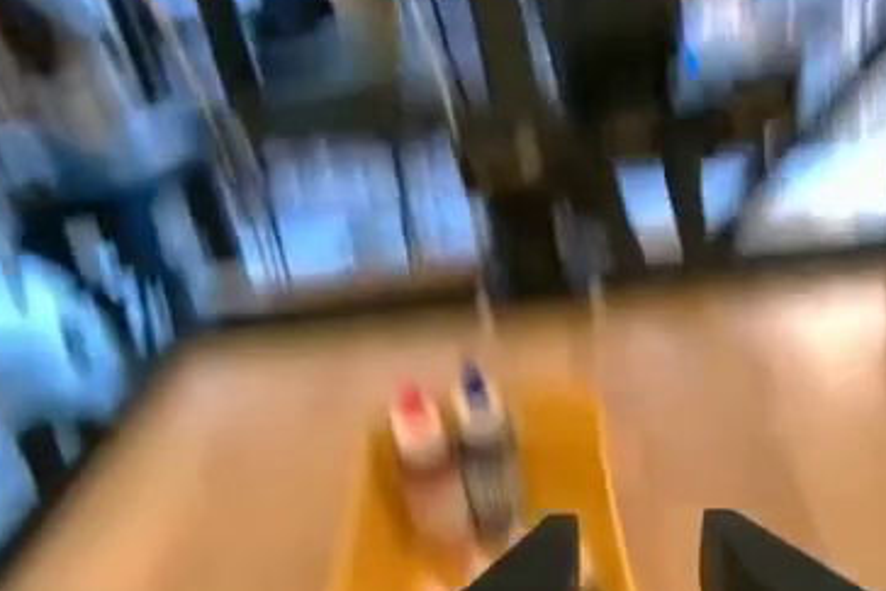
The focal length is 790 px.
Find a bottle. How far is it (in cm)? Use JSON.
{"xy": [427, 453], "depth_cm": 45.3}
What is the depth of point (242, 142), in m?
1.15
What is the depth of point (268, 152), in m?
1.17
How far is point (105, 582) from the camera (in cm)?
53.5
